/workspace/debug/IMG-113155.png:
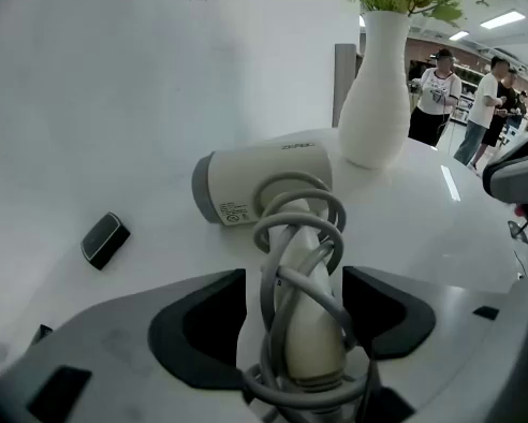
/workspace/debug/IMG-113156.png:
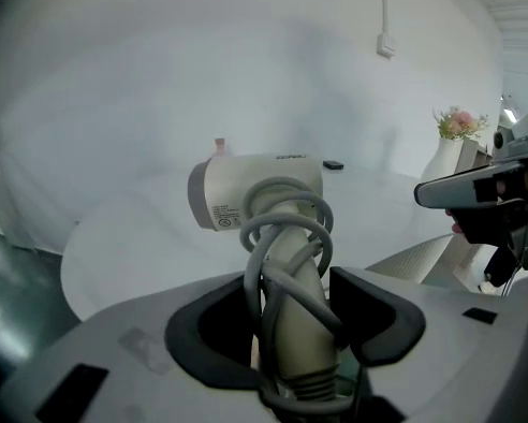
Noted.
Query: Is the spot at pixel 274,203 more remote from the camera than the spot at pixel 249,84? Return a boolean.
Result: False
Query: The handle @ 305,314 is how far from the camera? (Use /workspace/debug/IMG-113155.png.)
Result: 8.0 centimeters.
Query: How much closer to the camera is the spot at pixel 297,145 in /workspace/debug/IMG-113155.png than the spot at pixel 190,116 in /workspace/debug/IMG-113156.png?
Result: 41.5 centimeters.
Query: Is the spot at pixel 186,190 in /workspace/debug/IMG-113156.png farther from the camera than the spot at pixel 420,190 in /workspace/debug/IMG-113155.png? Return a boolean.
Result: True
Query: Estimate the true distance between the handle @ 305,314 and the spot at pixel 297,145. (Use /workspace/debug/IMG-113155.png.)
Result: 11.5 centimeters.
